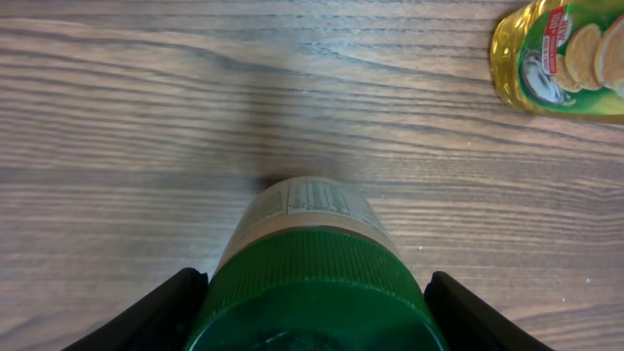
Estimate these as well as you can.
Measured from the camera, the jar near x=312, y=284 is 0.071 meters away.
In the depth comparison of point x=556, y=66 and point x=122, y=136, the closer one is point x=556, y=66.
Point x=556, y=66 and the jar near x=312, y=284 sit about 0.151 meters from each other.
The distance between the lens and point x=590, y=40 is 0.126 meters.
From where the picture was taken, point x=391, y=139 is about 0.187 meters away.
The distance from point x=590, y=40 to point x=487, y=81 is 0.060 meters.
